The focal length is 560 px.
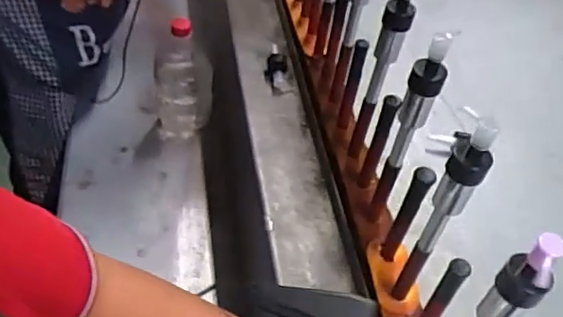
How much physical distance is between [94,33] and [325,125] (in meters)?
0.413

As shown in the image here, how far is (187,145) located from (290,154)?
28.5 cm

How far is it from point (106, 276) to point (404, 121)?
0.957 feet

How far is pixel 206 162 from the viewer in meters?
1.025

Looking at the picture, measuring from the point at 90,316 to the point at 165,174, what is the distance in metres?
0.552

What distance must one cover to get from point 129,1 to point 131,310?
2.544 feet

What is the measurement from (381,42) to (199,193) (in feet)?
1.461

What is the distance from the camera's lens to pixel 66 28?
875 mm

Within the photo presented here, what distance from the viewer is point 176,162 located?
91.7 centimetres

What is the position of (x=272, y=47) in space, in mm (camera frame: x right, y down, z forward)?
(-13, -166, 840)

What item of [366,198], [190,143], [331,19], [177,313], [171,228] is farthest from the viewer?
[190,143]

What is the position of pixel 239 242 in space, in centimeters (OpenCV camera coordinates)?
(-6.9, 13.8, 92.8)

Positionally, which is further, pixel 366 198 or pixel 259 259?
pixel 259 259

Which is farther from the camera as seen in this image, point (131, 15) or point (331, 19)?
point (131, 15)

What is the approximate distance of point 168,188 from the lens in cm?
88.5

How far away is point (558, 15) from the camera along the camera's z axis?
0.920 m

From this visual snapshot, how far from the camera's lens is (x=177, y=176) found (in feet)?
2.964

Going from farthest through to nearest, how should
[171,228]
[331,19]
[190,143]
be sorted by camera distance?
[190,143] > [171,228] > [331,19]

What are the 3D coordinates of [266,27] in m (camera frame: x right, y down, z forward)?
(-0.024, -0.211, 0.907)

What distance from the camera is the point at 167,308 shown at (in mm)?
364

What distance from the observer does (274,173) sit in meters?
0.697

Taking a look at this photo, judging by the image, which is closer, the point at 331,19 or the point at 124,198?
the point at 331,19

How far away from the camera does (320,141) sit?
73.8 cm
